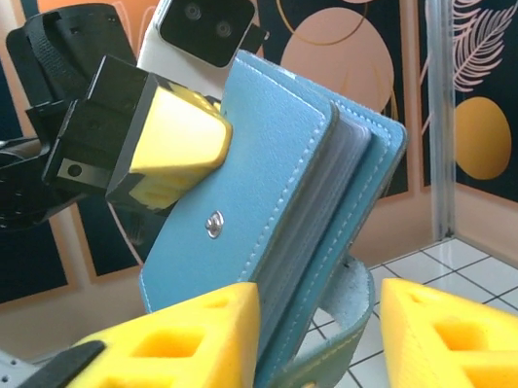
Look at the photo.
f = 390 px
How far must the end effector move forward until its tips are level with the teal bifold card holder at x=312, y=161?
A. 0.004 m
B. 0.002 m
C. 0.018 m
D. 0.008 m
C.
